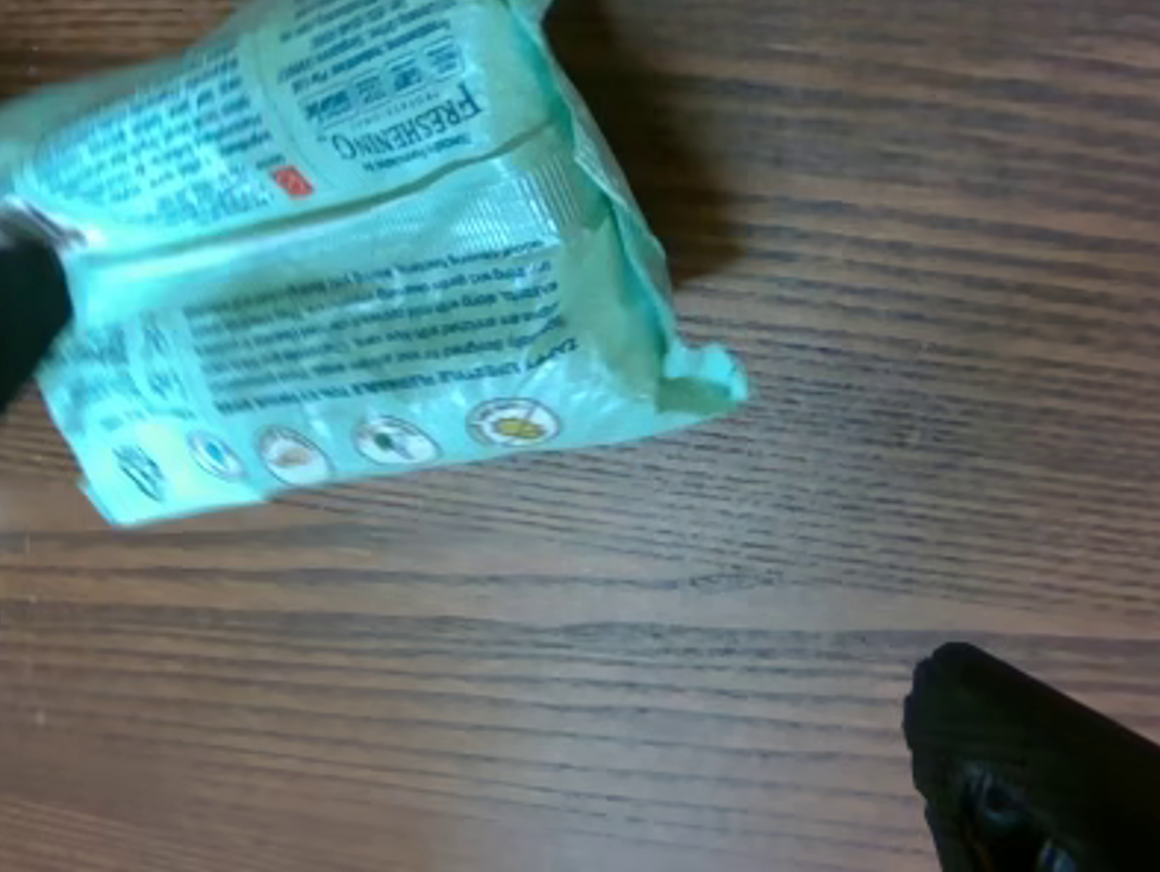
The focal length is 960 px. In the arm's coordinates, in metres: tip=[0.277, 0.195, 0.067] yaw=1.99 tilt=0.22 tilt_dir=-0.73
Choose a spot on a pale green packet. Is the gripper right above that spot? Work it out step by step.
Pale green packet: pixel (325, 195)
Spot straight below the gripper: (521, 432)
Offset right in the image ≈ -0.028 m
Offset up in the image ≈ 0.031 m
Image right, in the arm's axes = (cos(yaw), sin(yaw)) = (cos(1.99), sin(1.99)) = (-0.407, 0.913)
Image up, in the arm's axes = (-sin(yaw), cos(yaw)) = (-0.913, -0.407)
Move = offset right * image right + offset up * image up = -0.028 * (-0.407, 0.913) + 0.031 * (-0.913, -0.407) = (-0.017, -0.038) m
New position = tip + move = (0.277, 0.195) + (-0.017, -0.038) = (0.260, 0.157) m
Distance to move = sqrt((-0.017)^2 + (-0.038)^2) = 0.042 m
Lined up (within 0.02 m)? 0.042 >= 0.02, so no
